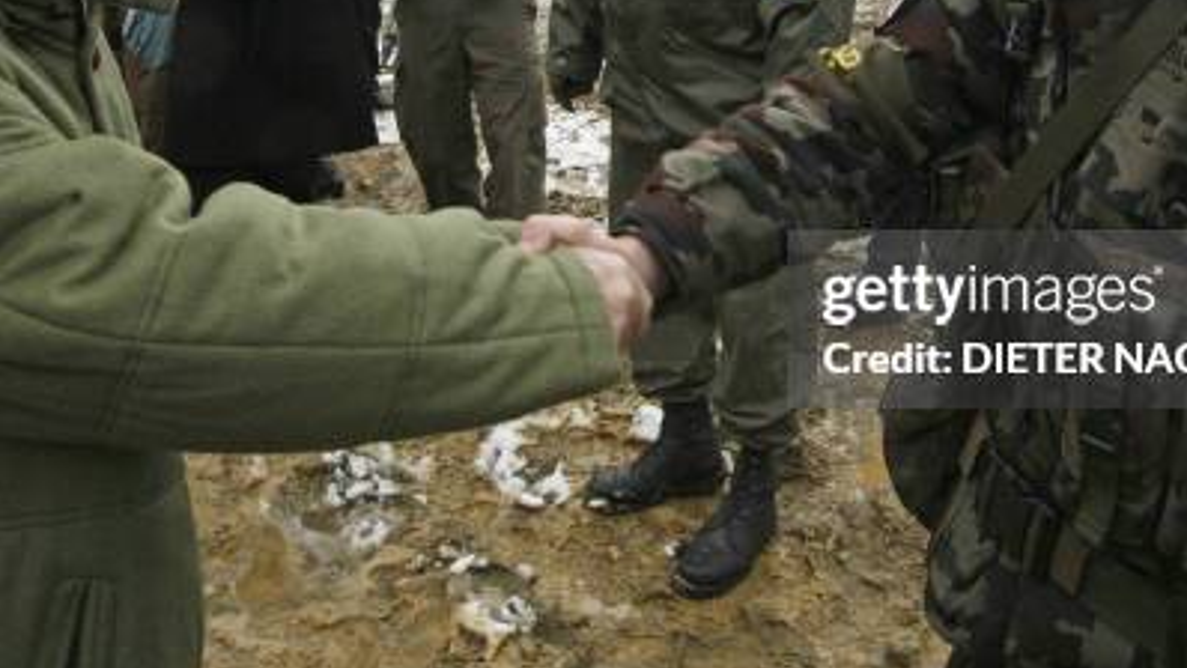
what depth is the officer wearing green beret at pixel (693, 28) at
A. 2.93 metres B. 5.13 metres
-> A.
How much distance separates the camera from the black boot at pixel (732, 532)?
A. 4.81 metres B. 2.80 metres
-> B.
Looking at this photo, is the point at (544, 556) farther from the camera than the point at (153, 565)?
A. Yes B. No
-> A.
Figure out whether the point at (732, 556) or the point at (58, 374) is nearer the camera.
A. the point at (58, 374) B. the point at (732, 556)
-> A.
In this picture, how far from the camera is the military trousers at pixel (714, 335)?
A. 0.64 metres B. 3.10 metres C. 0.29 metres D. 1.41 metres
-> B.
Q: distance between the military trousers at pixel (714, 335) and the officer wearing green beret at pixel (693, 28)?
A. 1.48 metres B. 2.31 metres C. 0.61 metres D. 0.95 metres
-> C.
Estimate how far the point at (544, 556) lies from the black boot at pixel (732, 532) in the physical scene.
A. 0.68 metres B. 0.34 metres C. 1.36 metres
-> B.
